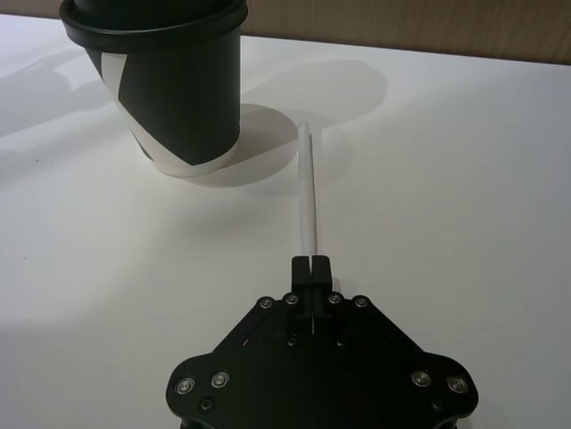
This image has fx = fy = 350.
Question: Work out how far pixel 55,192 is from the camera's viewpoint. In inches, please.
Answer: 8.7

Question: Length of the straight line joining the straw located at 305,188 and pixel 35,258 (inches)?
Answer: 6.2

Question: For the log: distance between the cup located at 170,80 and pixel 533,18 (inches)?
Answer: 12.5

